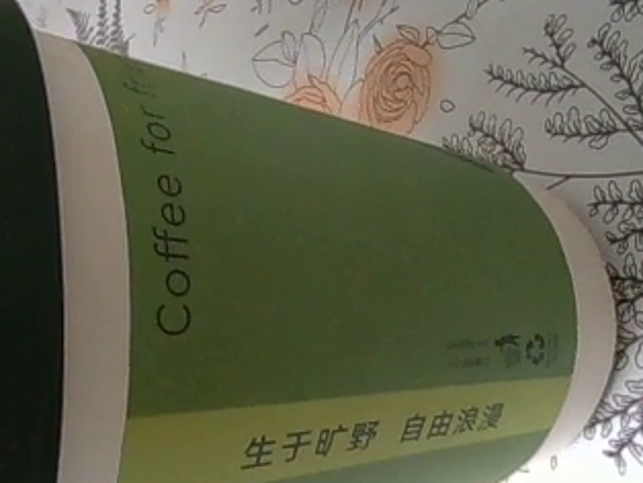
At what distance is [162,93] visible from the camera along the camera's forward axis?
10.2 centimetres

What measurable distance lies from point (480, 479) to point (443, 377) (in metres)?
0.035

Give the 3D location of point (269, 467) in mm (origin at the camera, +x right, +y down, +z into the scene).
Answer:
(-6, 27, 95)

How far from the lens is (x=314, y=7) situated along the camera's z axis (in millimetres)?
237

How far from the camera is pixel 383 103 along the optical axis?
0.208 metres

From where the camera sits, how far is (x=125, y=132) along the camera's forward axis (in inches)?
3.61

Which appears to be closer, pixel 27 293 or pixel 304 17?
pixel 27 293

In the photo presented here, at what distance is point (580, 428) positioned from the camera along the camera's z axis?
147 millimetres

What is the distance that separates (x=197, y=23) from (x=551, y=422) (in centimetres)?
21.2

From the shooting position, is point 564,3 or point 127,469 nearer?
point 127,469

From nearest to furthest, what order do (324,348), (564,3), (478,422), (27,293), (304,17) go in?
(27,293) → (324,348) → (478,422) → (564,3) → (304,17)

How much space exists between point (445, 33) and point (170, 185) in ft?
0.390

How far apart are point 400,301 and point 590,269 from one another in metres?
0.053

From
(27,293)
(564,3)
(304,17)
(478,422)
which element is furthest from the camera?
(304,17)

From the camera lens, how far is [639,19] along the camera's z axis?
5.94 inches

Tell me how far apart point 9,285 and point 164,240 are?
0.058 ft

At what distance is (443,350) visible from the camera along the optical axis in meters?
0.111

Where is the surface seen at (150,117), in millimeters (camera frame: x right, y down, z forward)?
(-20, -15, 96)

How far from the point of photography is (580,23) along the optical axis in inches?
6.36

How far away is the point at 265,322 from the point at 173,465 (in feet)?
0.062

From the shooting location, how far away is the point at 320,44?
233 mm

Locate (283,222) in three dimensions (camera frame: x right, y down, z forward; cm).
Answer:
(-0.5, -0.2, 9.8)

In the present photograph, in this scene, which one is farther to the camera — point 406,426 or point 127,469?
point 406,426
